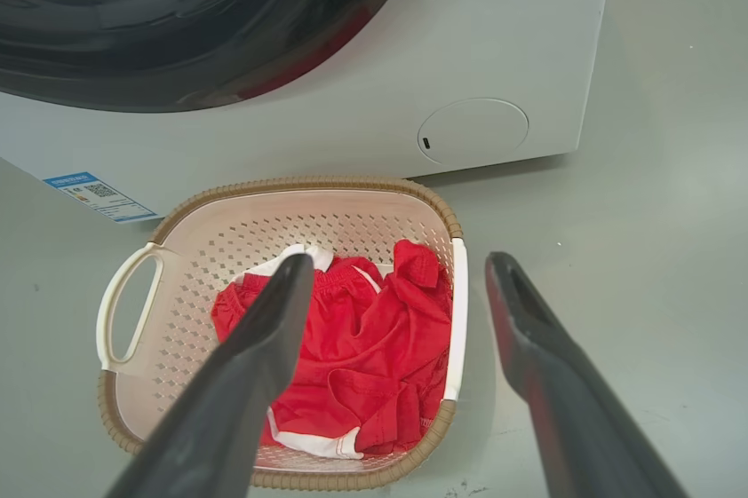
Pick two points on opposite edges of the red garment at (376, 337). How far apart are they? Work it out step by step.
True size: about 17.2 cm
Edges: (346, 433), (408, 241)
Apparent size = sqrt((408 - 346)^2 + (433 - 241)^2) = 202 px
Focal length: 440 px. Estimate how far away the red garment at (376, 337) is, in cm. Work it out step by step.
Depth = focal length * true size / apparent size = 440 * 17.2 / 202 = 37.5 cm
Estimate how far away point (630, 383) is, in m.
0.377
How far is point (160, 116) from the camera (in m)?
0.394
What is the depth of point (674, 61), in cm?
50.5
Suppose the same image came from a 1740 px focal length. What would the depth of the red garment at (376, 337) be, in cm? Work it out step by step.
Depth = focal length * true size / apparent size = 1740 * 17.2 / 202 = 148.2 cm
